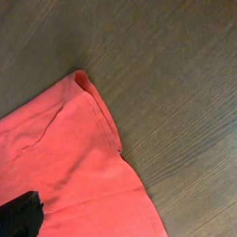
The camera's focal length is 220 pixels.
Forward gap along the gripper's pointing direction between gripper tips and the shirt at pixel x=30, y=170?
20.4 centimeters
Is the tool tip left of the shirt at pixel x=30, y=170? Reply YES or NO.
NO
